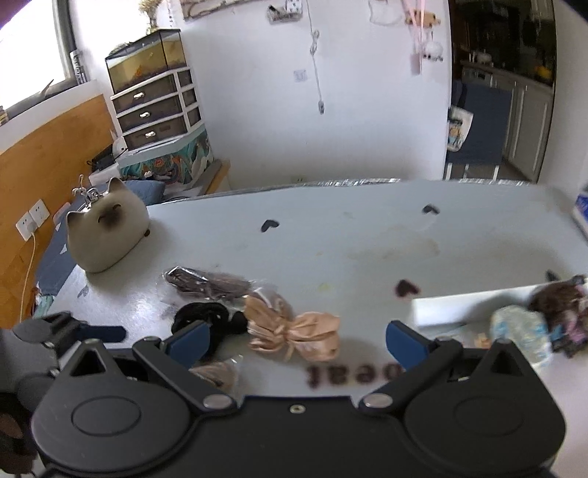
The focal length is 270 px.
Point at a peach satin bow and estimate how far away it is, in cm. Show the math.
Location: (311, 332)
Endpoints: (248, 323), (339, 344)
Size in pixels = √((339 - 248)² + (344 - 323)²) = 93 px
Actual size ≈ 9.0 cm
Depth = focal length × actual size / size in pixels = 270 × 9.0 / 93 = 26.1 cm
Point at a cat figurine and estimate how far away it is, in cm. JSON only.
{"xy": [113, 221], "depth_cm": 38.5}
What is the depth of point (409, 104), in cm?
103.0
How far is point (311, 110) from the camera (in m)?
1.097
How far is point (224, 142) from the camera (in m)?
1.223
